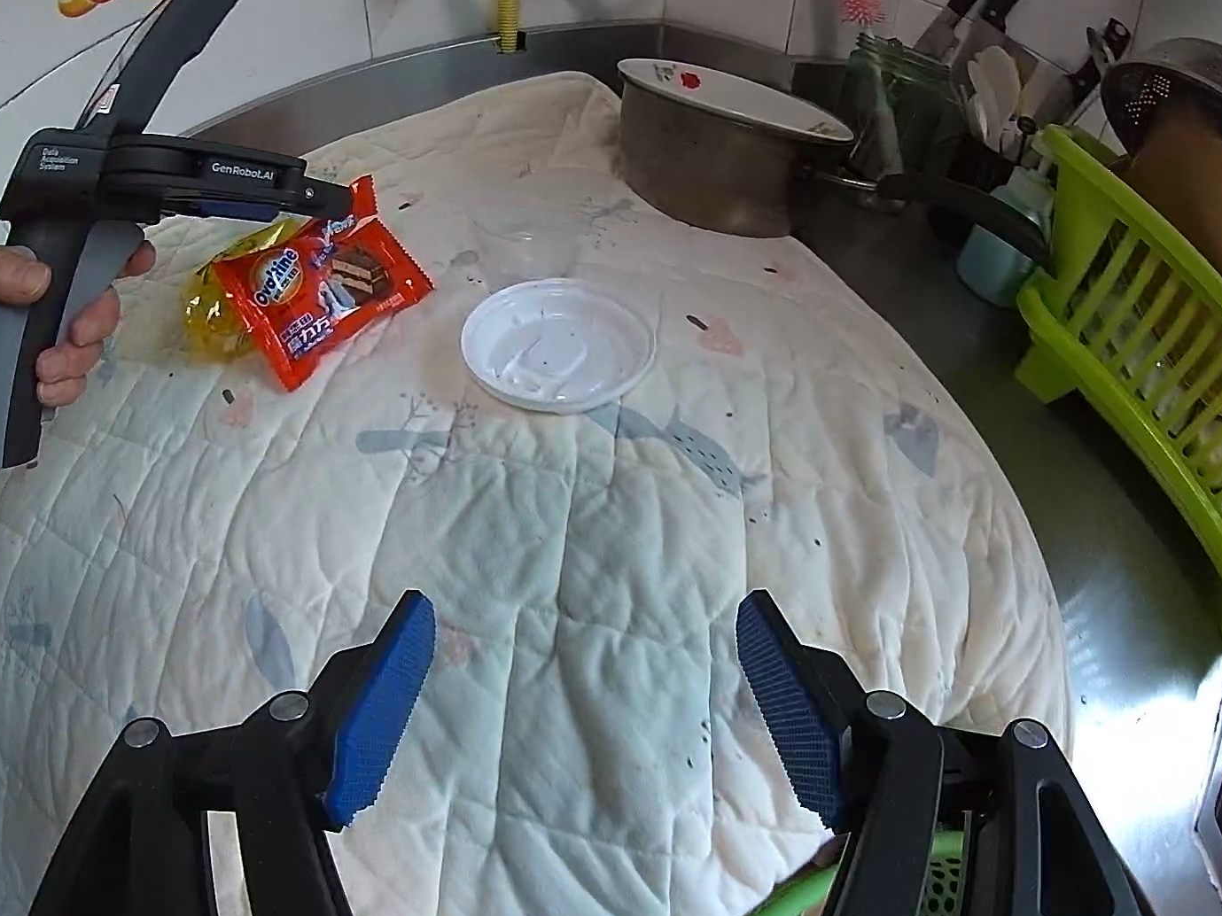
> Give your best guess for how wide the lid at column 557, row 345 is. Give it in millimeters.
About 102 mm.
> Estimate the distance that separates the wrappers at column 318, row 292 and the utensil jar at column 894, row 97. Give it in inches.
Roughly 19.5 in in a straight line.
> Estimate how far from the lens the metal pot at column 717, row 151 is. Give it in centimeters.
The depth is 31.0 cm.
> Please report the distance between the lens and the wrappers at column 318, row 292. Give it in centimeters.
That's 26.1 cm.
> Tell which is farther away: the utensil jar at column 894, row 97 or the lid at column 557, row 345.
The utensil jar is further.
